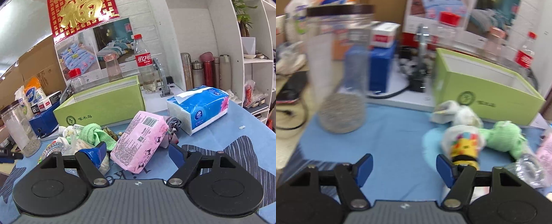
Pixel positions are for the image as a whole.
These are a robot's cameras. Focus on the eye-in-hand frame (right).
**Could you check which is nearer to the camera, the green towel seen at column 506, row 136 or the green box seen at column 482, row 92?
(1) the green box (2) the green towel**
2

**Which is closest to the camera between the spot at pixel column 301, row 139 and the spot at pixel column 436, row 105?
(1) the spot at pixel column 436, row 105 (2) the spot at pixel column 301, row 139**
2

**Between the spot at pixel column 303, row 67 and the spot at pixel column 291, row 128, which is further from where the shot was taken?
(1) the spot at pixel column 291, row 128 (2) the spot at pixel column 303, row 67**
2

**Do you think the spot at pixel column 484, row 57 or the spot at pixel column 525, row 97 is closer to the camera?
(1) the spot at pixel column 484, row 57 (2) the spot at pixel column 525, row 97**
2

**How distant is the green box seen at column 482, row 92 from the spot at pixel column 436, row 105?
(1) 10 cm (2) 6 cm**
1

